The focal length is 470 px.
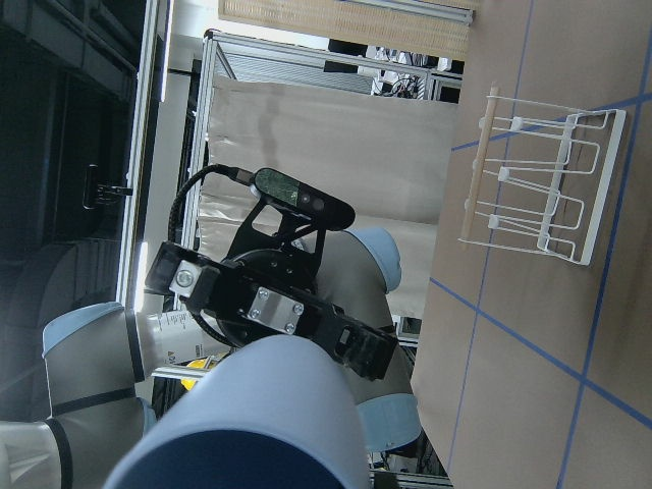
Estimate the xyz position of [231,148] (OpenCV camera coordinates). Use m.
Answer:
(-0.400, -0.401, 1.990)

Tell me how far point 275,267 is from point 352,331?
85 mm

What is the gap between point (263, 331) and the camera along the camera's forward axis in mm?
362

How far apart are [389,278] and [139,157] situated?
112.8cm

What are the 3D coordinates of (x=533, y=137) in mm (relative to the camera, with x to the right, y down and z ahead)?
(407, -208, 923)

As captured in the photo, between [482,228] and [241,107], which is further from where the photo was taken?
[241,107]

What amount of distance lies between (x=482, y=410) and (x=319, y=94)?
1426 mm

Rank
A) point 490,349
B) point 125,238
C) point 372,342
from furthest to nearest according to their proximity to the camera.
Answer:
point 125,238
point 490,349
point 372,342

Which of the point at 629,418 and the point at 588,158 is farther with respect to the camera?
the point at 588,158

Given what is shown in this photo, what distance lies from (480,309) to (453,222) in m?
0.327

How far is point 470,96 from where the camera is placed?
132.2 centimetres

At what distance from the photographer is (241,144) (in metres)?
1.989

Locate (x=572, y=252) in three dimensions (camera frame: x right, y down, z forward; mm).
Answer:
(389, 15, 743)

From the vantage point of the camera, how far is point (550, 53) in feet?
2.945

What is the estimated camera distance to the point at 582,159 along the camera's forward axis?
0.748 m

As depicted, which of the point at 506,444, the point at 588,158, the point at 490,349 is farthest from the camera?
the point at 490,349

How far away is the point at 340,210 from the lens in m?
0.378

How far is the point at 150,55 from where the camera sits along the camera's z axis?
1385 mm

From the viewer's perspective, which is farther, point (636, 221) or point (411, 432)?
point (636, 221)

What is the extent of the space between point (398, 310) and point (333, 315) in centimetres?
173.1

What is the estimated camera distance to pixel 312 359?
0.168 m

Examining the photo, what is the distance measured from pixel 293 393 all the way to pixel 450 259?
1.227m

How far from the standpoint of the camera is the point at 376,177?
6.550 ft
